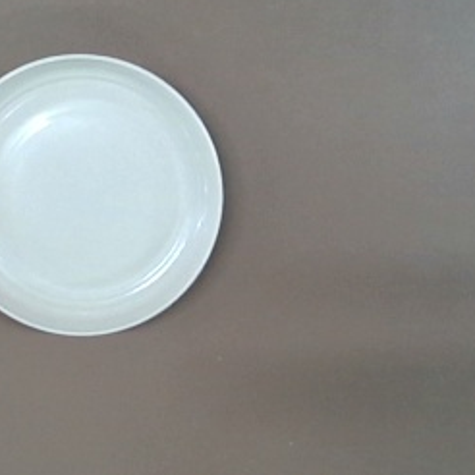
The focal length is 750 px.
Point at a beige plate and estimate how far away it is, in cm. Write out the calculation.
Pixel: (82, 194)
Endpoints: (81, 55), (81, 335)
Size in the image = 335 - 55 = 280 px
Actual size: about 19.8 cm
Depth = focal length * actual size / size in the image = 750 * 19.8 / 280 = 53.0 cm
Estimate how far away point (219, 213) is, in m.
0.526
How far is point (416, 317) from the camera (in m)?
0.562
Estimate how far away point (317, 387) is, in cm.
56.9
